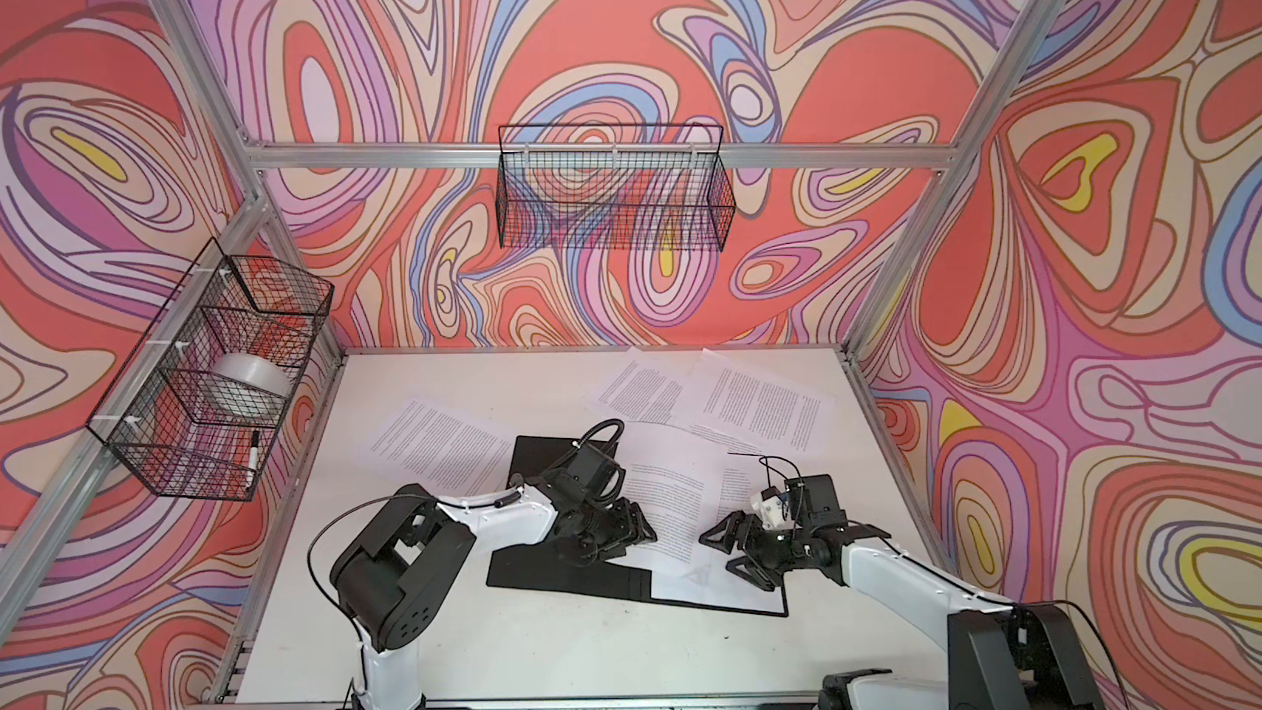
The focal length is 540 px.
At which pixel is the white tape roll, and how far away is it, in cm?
(242, 388), 71.3 cm
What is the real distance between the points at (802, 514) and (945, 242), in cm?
63.2
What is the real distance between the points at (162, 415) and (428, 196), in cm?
56.1
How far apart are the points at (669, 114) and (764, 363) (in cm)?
58.4
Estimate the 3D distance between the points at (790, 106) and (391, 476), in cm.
95.2
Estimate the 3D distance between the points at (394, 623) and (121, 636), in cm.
45.5
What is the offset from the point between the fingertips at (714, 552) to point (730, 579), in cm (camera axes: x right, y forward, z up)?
2.4, -0.6, -4.3
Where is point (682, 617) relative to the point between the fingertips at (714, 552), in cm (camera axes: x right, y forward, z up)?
-5.9, -2.6, -9.7
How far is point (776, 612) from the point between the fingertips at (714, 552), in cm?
12.7
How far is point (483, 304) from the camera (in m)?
1.19
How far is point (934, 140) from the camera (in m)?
0.93
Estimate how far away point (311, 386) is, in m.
1.17
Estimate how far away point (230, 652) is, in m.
0.87
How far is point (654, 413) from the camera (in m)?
1.12
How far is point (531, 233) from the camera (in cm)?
106.4
